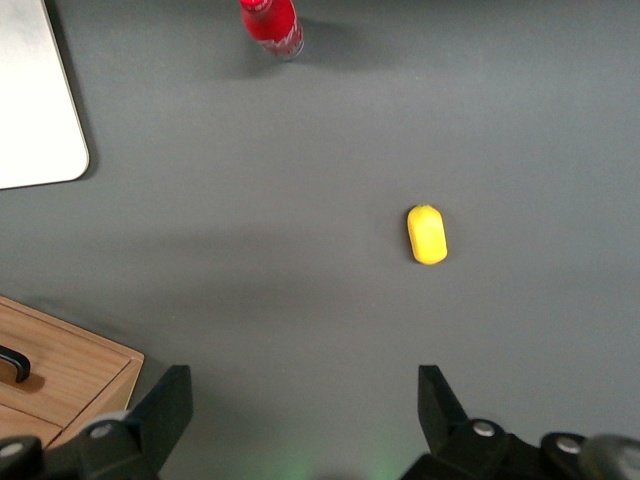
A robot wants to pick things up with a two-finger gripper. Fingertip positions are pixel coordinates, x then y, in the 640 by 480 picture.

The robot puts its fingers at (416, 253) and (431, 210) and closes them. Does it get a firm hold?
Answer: No

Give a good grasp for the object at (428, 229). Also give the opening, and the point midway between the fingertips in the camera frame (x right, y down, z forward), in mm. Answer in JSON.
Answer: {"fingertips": [[400, 236], [446, 228]], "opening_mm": 63, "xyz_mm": [136, -11, 528]}

